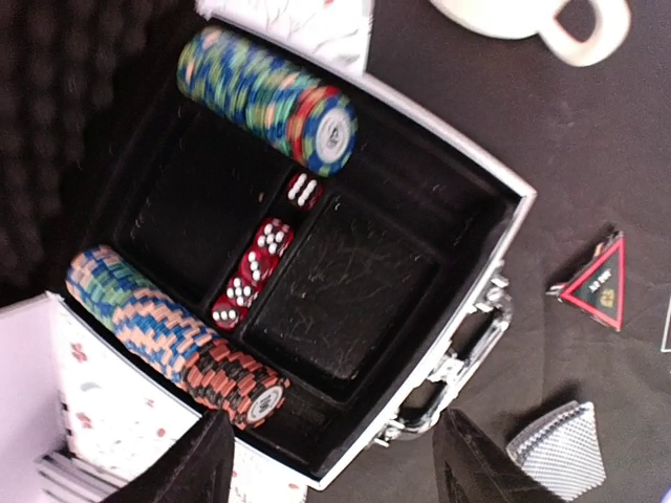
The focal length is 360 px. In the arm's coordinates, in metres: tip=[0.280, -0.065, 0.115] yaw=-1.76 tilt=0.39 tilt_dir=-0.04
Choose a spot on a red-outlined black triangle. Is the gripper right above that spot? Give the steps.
Red-outlined black triangle: at (567, 296)
Where the gripper would land: (346, 329)
Gap right in the image ≈ 0.136 m
Gap up in the image ≈ 0.016 m
Image right, in the arm's axes = (cos(yaw), sin(yaw)) = (cos(-1.76), sin(-1.76)) = (-0.188, -0.982)
Image up, in the arm's axes = (-sin(yaw), cos(yaw)) = (0.982, -0.188)
Move = gap right × image right + gap up × image up = 0.136 × (-0.188, -0.982) + 0.016 × (0.982, -0.188) = (-0.010, -0.137) m
Target = tip + move = (0.280, -0.065) + (-0.010, -0.137) = (0.270, -0.202) m
Distance to move = √((-0.010)² + (-0.137)²) = 0.137 m
Lined up (within 0.02 m)? 0.137 ≥ 0.02, so no
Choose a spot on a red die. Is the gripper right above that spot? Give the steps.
Red die: at (304, 191)
Where the gripper would land: (346, 329)
Gap right in the image ≈ -0.021 m
Gap up in the image ≈ 0.075 m
Image right, in the arm's axes = (cos(yaw), sin(yaw)) = (cos(-1.76), sin(-1.76)) = (-0.188, -0.982)
Image up, in the arm's axes = (-sin(yaw), cos(yaw)) = (0.982, -0.188)
Move = gap right × image right + gap up × image up = -0.021 × (-0.188, -0.982) + 0.075 × (0.982, -0.188) = (0.078, 0.007) m
Target = tip + move = (0.280, -0.065) + (0.078, 0.007) = (0.358, -0.058) m
Distance to move = √(0.078² + 0.007²) = 0.078 m
Lined up (within 0.02 m)? 0.078 ≥ 0.02, so no
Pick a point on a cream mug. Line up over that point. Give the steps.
Cream mug: at (493, 18)
Where the gripper would land: (346, 329)
Gap right in the image ≈ 0.089 m
Gap up in the image ≈ 0.180 m
Image right, in the arm's axes = (cos(yaw), sin(yaw)) = (cos(-1.76), sin(-1.76)) = (-0.188, -0.982)
Image up, in the arm's axes = (-sin(yaw), cos(yaw)) = (0.982, -0.188)
Move = gap right × image right + gap up × image up = 0.089 × (-0.188, -0.982) + 0.180 × (0.982, -0.188) = (0.160, -0.121) m
Target = tip + move = (0.280, -0.065) + (0.160, -0.121) = (0.440, -0.186) m
Distance to move = √(0.160² + (-0.121)²) = 0.201 m
Lined up to begin with (within 0.02 m)? 0.201 ≥ 0.02, so no
